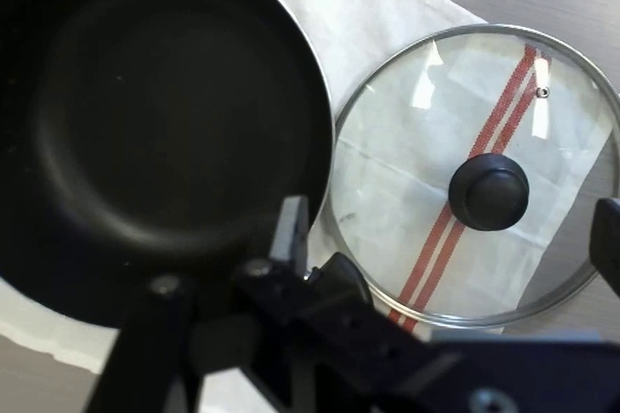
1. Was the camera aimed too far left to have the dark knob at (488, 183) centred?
yes
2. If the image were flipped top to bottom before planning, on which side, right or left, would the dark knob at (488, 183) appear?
right
